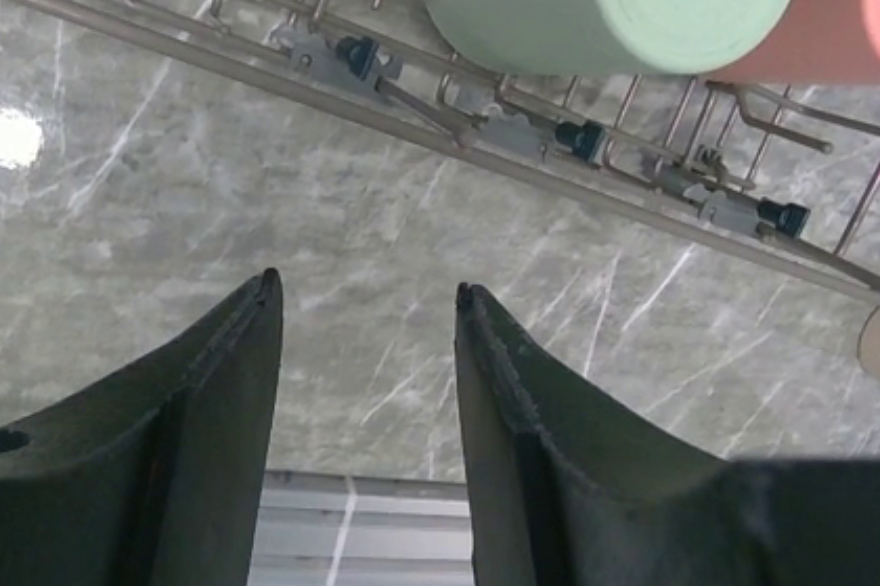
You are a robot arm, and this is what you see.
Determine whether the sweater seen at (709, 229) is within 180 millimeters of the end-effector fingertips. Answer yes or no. Not in frame.
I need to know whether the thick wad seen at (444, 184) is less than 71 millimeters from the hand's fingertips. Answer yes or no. Not found.
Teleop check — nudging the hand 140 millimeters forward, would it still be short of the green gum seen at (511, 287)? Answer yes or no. Green gum not visible.
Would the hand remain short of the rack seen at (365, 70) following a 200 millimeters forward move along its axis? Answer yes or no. No.
